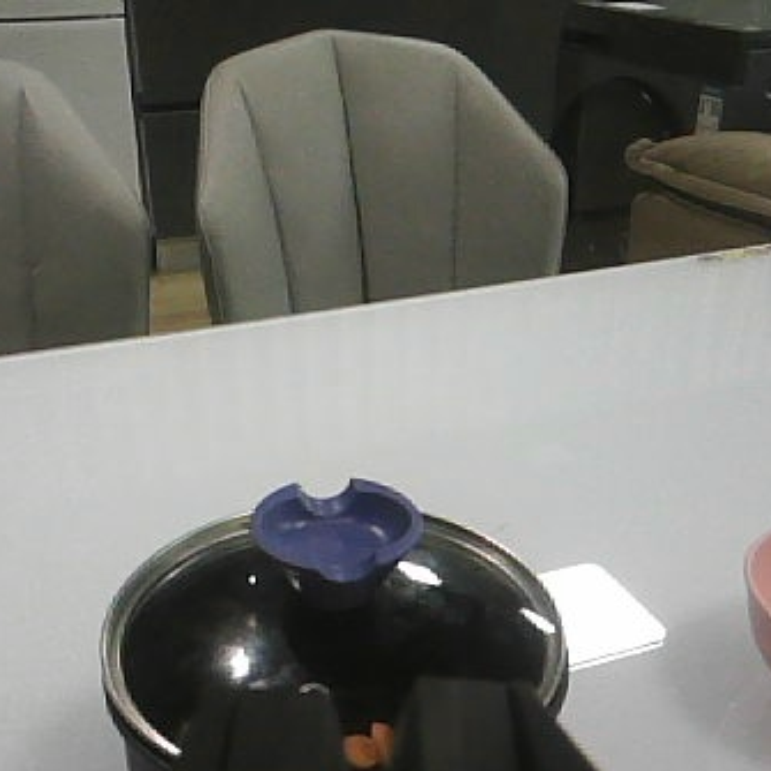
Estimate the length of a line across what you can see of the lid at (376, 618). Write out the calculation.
Actual span ≈ 16.9 cm
Edge pixels: (101, 648), (549, 600)
Apparent span = √((549 - 101)² + (648 - 600)²) = 451 px
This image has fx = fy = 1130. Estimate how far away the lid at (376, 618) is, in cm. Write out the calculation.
Depth = focal length × actual span / apparent span = 1130 × 16.9 / 451 = 42.3 cm
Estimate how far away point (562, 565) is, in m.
0.62
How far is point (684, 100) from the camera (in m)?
2.03
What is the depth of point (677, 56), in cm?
204.0
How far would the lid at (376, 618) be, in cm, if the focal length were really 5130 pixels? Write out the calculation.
Depth = focal length × actual span / apparent span = 5130 × 16.9 / 451 = 192.2 cm
